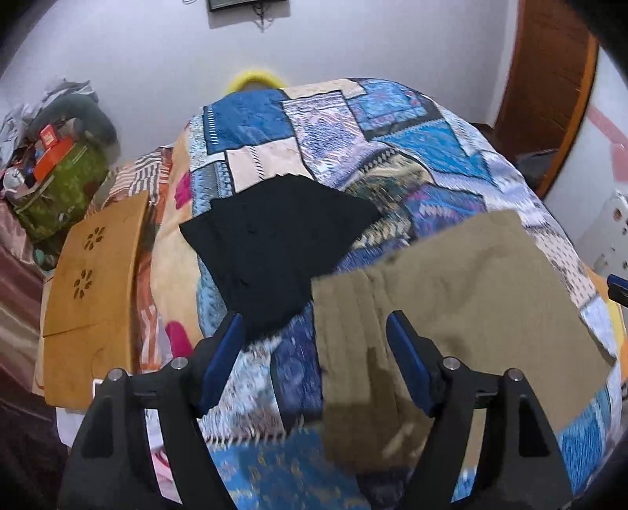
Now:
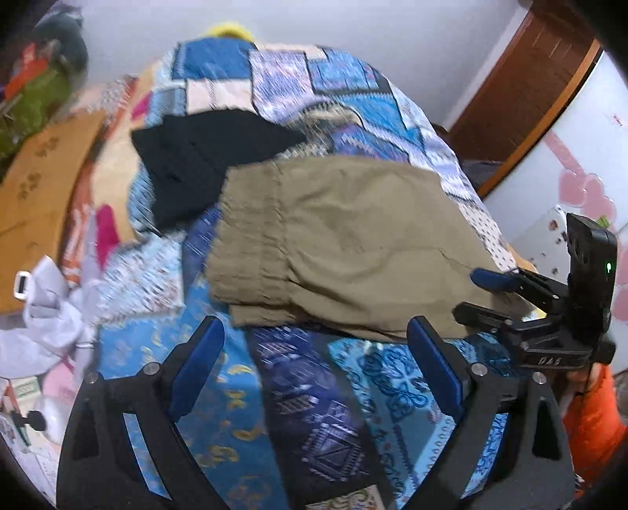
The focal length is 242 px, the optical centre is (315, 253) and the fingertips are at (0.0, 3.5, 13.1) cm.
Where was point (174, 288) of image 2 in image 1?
[270, 414]
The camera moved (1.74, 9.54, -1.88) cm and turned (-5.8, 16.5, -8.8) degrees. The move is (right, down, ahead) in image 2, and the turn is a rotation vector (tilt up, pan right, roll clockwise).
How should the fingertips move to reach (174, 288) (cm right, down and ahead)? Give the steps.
Match in image 1: (270, 414)
Lens distortion: too large to triangulate
Depth ≈ 20.8 cm
Right of the camera ≈ -14.0 cm
Down from the camera ≈ 3.5 cm
From the fingertips = (right, down, depth) - fingertips = (-14.0, 3.5, 20.8) - (0.0, 3.5, 13.1) = (-14.0, 0.0, 7.7) cm
Between the fingers? no
